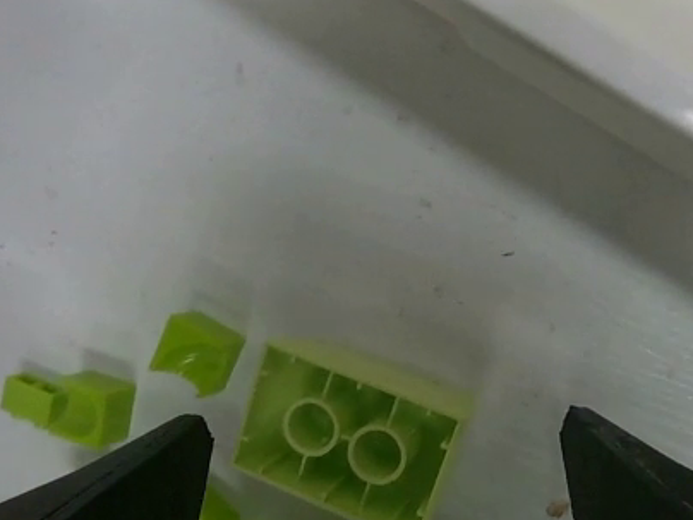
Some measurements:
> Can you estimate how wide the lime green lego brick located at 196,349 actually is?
roughly 1.9 cm
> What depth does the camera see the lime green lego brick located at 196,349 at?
Close to 16.8 cm.
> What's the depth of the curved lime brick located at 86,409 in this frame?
Roughly 17.8 cm from the viewpoint.
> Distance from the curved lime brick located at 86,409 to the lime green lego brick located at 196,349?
approx 3.7 cm
